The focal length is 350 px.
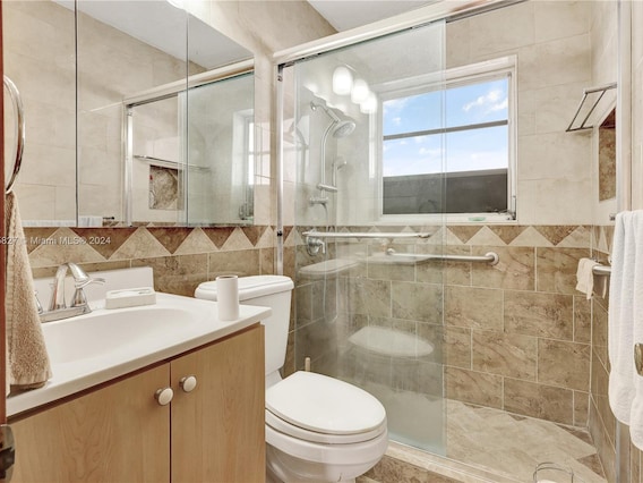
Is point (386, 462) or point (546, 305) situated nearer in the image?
point (386, 462)

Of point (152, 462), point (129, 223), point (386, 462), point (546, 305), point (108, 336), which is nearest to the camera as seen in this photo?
point (152, 462)

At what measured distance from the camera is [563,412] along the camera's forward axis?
182 centimetres

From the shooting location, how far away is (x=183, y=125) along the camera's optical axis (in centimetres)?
138

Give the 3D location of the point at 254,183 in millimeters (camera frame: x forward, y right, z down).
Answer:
(1747, -333, -289)

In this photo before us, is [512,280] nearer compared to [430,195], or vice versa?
[430,195]

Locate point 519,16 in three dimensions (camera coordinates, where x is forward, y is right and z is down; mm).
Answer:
(1905, 1086, -1235)

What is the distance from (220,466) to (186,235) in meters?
0.84

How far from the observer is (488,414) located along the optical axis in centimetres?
193

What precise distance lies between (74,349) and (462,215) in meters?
1.98

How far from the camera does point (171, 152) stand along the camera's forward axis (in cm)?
133

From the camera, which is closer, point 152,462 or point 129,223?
point 152,462

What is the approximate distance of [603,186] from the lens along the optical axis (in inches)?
61.0

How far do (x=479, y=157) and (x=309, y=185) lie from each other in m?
1.09

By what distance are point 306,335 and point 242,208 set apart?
0.76m

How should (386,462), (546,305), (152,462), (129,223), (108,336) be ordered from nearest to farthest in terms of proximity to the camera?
(152,462) < (108,336) < (129,223) < (386,462) < (546,305)

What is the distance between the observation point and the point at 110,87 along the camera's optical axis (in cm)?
113

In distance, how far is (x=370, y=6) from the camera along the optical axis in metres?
2.05

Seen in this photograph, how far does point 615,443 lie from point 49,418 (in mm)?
1712

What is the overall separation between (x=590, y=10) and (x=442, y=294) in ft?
5.26

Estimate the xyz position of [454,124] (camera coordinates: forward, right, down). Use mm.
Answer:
(2183, 835, -735)

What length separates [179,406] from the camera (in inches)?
30.0

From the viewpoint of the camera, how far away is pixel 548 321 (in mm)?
1846
